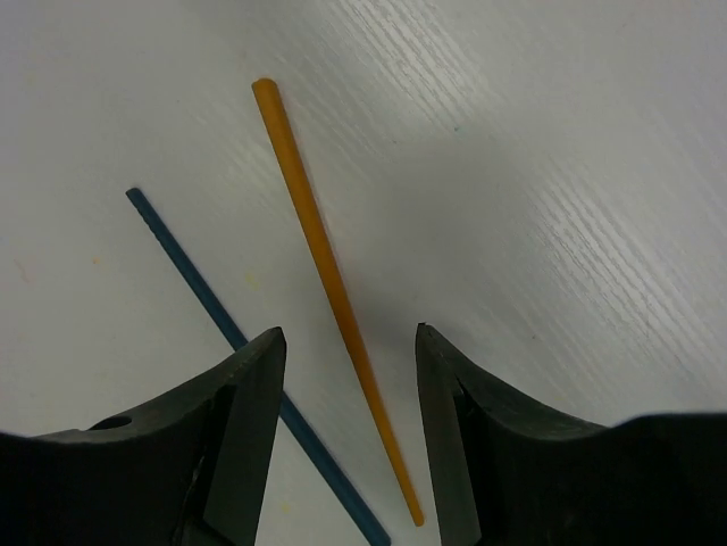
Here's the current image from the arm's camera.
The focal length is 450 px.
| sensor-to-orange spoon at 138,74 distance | No orange spoon in this image. |
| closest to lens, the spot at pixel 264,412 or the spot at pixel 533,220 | The spot at pixel 264,412. |
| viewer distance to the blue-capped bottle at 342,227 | No blue-capped bottle in view. |
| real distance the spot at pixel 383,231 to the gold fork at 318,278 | Gold fork not found. |
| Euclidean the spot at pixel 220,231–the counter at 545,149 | 12 centimeters. |
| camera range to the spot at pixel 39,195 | 18 centimeters. |
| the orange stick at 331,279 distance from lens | 17 centimeters. |
